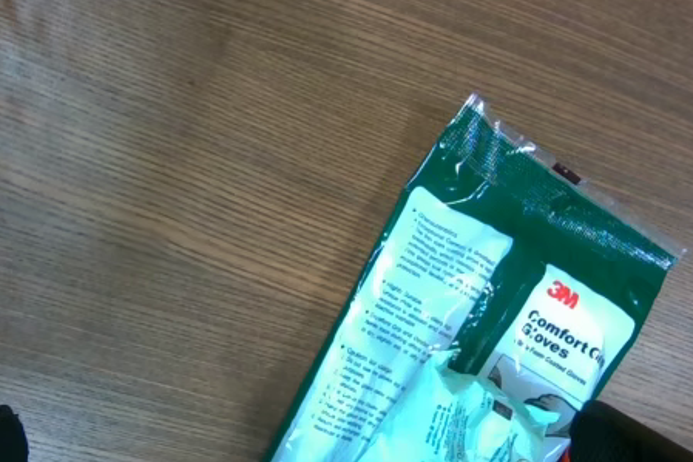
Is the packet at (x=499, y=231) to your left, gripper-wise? no
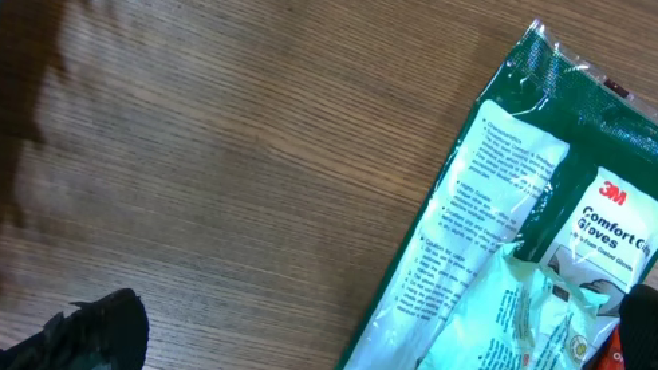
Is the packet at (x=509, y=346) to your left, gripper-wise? no
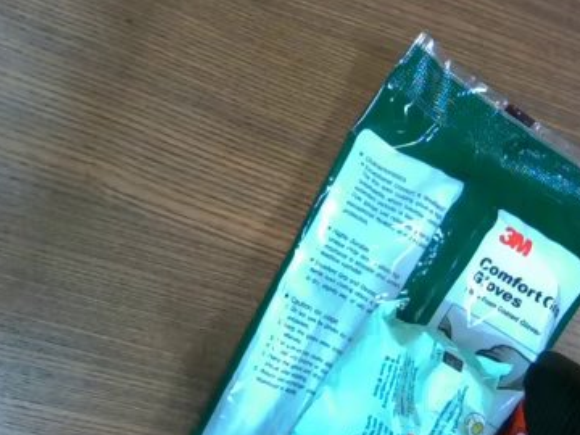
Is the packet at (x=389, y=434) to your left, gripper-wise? no
